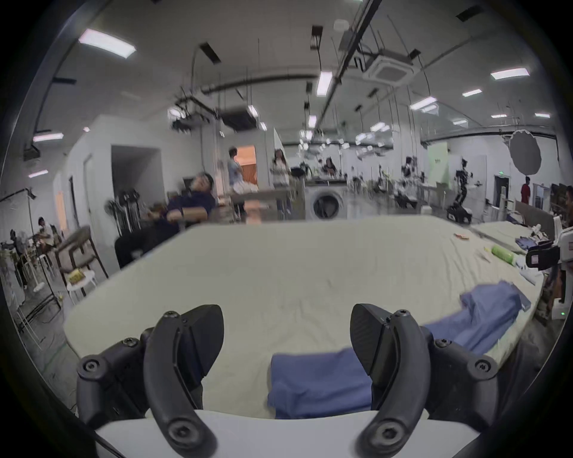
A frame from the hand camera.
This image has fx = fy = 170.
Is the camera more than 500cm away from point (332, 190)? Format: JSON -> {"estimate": false}
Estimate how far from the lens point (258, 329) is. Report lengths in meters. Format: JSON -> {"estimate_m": 0.325}
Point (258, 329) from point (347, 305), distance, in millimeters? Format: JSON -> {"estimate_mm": 222}
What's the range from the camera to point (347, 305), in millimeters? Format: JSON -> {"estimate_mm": 381}
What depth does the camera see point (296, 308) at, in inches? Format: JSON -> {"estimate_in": 15.3}
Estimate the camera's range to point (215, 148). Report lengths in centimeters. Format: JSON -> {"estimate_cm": 602.6}
